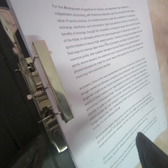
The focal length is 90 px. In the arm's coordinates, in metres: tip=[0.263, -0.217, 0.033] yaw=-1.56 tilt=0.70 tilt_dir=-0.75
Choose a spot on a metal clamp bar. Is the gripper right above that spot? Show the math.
Metal clamp bar: pixel (52, 81)
Spot straight below the gripper: (79, 129)
Gap right in the image: about -0.032 m
Gap up in the image: about 0.053 m
Image right, in the arm's axes = (cos(yaw), sin(yaw)) = (cos(-1.56), sin(-1.56)) = (0.011, -1.000)
Image up, in the arm's axes = (-sin(yaw), cos(yaw)) = (1.000, 0.011)
Move = gap right * image right + gap up * image up = -0.032 * (0.011, -1.000) + 0.053 * (1.000, 0.011) = (0.053, 0.033) m
Goal = tip + move = (0.263, -0.217) + (0.053, 0.033) = (0.316, -0.184) m
Distance to move = sqrt(0.053^2 + 0.033^2) = 0.062 m
Lined up (within 0.02 m)? 0.062 >= 0.02, so no
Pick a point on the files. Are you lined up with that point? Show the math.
Files: pixel (104, 58)
Spot straight below the gripper: (79, 129)
Gap right in the image: about 0.036 m
Gap up in the image: about 0.086 m
Image right, in the arm's axes = (cos(yaw), sin(yaw)) = (cos(-1.56), sin(-1.56)) = (0.011, -1.000)
Image up, in the arm's axes = (-sin(yaw), cos(yaw)) = (1.000, 0.011)
Move = gap right * image right + gap up * image up = 0.036 * (0.011, -1.000) + 0.086 * (1.000, 0.011) = (0.086, -0.035) m
Goal = tip + move = (0.263, -0.217) + (0.086, -0.035) = (0.349, -0.252) m
Distance to move = sqrt(0.086^2 + (-0.035)^2) = 0.093 m
Lined up (within 0.02 m)? 0.093 >= 0.02, so no
